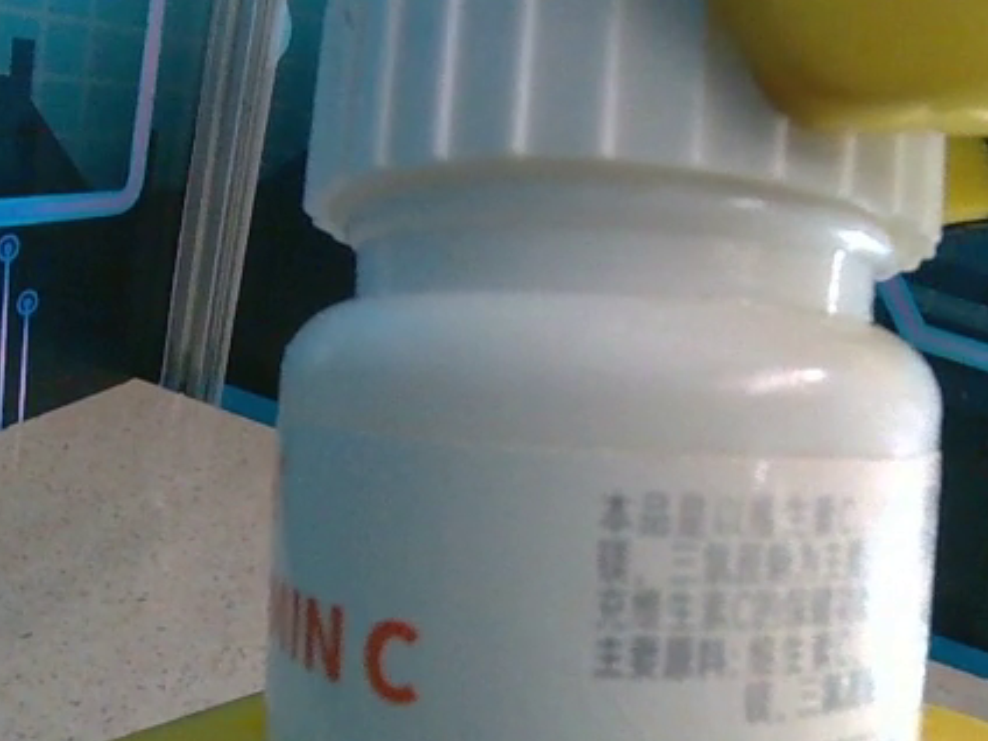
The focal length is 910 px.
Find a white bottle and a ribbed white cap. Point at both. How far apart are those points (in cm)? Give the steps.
White bottle: pixel (609, 439), depth ≈ 4.9 cm
Ribbed white cap: pixel (520, 19), depth ≈ 5.2 cm
Gap across the image ≈ 2.4 cm
Depth gap = 5.2 − 4.9 = 0.3 cm
Total distance = √(gap across the image² + depth gap²) = √(2.4² + 0.3²) = 2.4 cm
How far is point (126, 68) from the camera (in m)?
0.61
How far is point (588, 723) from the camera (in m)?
0.05
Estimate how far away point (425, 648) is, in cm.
5.1
